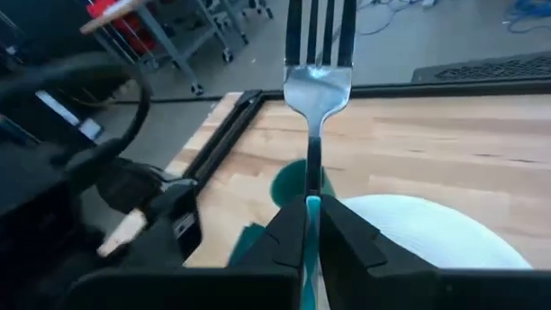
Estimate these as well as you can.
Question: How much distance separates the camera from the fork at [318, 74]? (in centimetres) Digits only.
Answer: 11.7

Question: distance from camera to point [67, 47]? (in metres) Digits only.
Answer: 3.691

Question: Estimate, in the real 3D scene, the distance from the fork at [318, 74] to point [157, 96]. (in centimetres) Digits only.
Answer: 375.7

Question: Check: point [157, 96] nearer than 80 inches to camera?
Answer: No.

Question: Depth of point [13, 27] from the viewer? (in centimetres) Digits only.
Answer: 333.9

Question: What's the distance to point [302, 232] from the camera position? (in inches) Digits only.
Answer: 2.9

